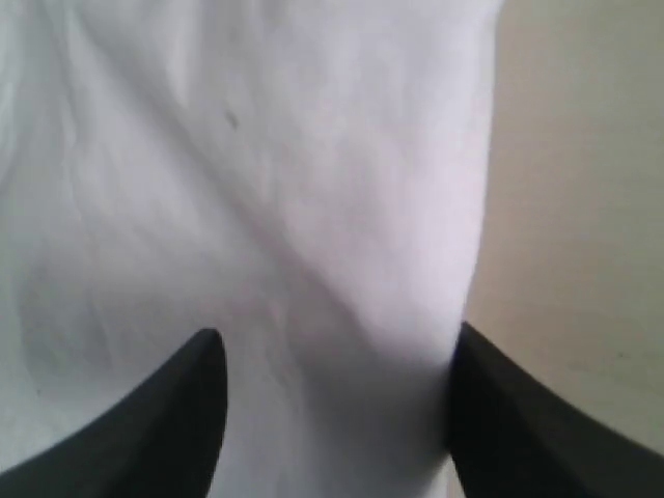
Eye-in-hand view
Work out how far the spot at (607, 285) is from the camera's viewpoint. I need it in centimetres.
11.4 cm

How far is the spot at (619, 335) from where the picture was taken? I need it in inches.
4.5 in

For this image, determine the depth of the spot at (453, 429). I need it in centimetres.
11.1 cm

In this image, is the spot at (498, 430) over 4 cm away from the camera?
Yes

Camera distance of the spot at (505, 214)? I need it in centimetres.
12.3 cm

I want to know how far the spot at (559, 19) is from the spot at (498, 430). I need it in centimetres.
8.4 cm

